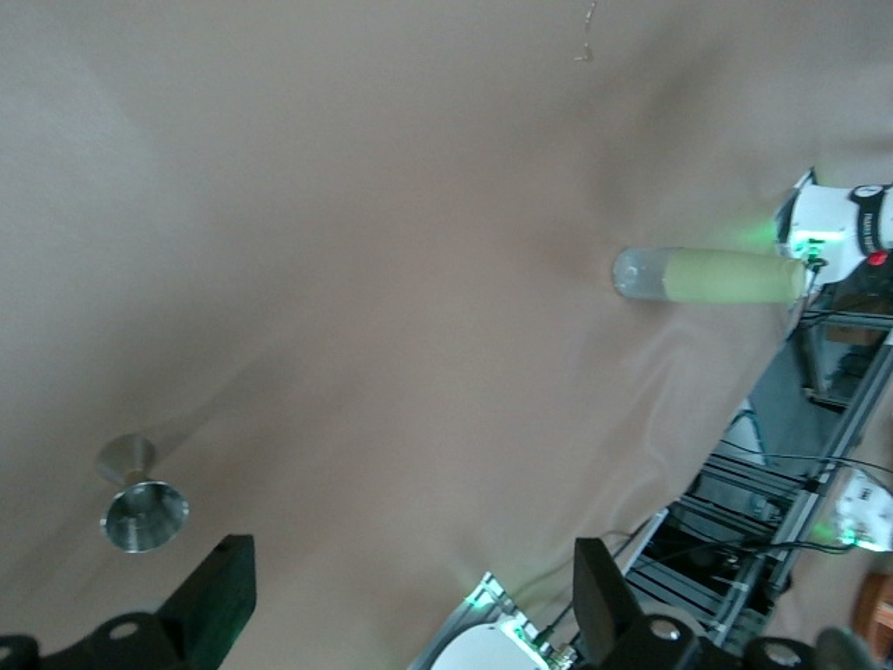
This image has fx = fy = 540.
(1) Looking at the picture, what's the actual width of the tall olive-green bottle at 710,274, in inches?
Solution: The width of the tall olive-green bottle at 710,274 is 2.6 in.
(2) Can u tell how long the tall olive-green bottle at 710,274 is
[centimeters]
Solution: The real-world length of the tall olive-green bottle at 710,274 comes to approximately 23.6 cm.
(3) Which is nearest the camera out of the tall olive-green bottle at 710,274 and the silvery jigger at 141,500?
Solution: In the comparison between the tall olive-green bottle at 710,274 and the silvery jigger at 141,500, the closer to the camera is the silvery jigger.
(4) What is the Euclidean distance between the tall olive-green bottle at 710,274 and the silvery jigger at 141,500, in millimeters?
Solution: The straight-line distance between the tall olive-green bottle at 710,274 and the silvery jigger at 141,500 is 626 mm.
